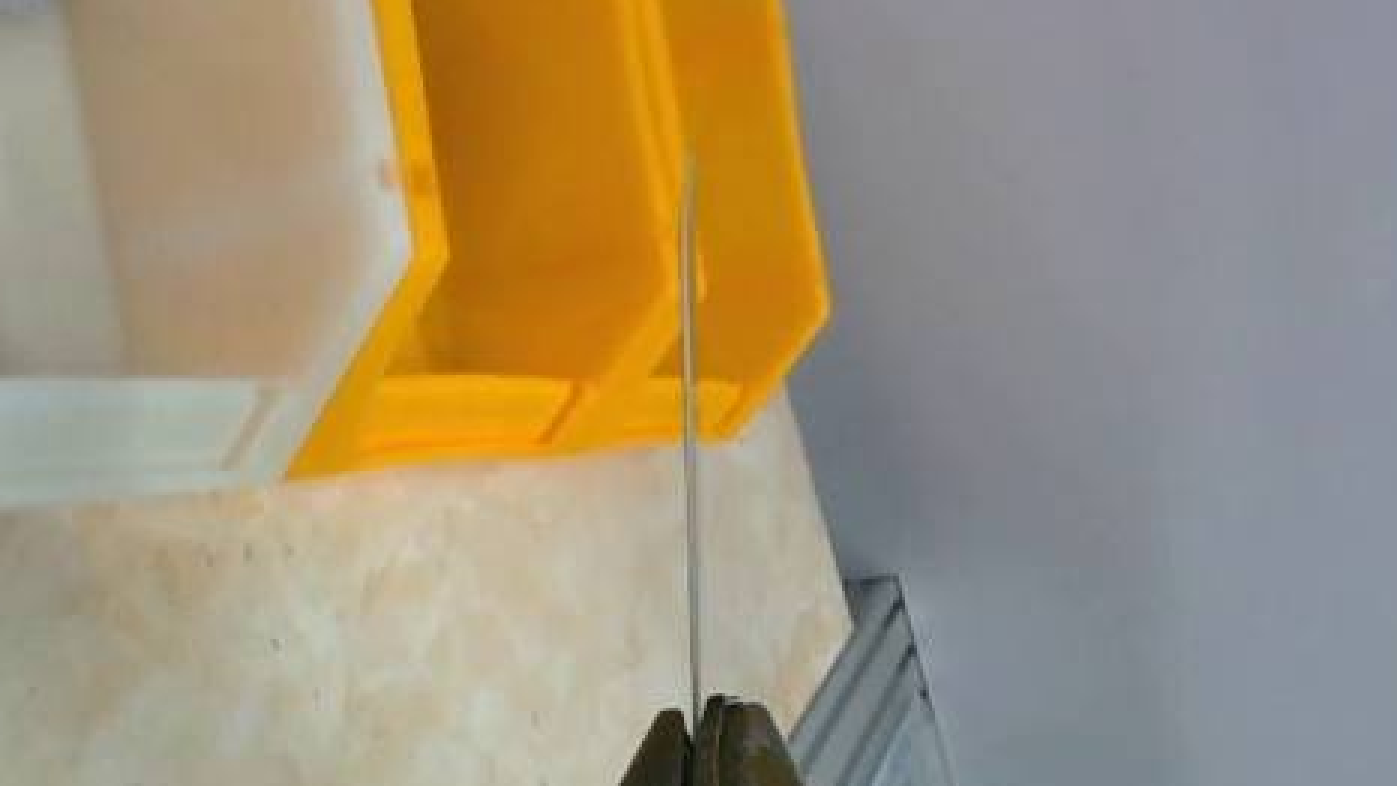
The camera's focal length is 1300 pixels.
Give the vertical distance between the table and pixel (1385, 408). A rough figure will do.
10 inches
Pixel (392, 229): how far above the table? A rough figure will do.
3 inches
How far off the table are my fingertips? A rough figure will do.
7 inches
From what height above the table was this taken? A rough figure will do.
10 inches
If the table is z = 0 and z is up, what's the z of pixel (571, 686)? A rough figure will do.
0 inches
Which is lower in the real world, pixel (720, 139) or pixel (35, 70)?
pixel (35, 70)
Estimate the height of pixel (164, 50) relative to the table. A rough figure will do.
1 inch
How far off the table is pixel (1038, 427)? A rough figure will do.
4 inches
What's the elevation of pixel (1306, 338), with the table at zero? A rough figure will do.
9 inches
